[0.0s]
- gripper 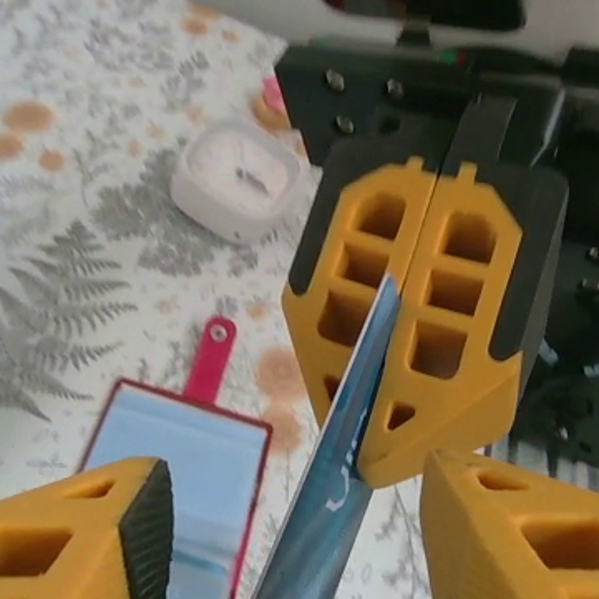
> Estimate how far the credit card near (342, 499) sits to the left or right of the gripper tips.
right by 10 millimetres
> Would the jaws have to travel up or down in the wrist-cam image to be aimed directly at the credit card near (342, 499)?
down
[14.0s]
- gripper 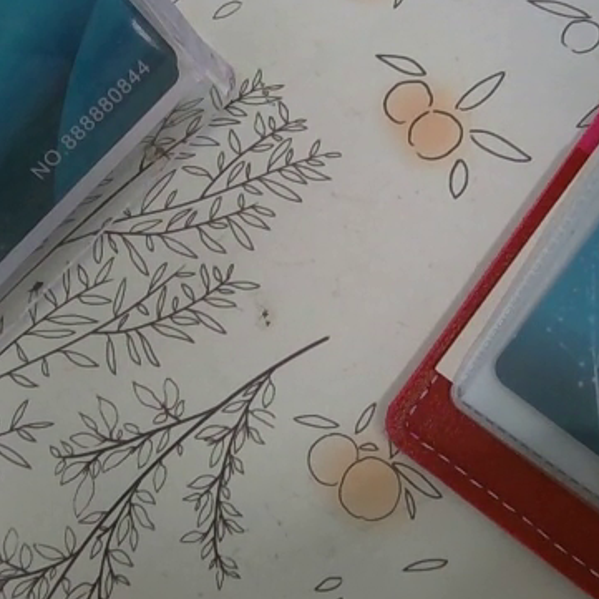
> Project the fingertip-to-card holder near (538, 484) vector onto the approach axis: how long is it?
5 millimetres
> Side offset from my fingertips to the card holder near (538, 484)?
right by 37 millimetres
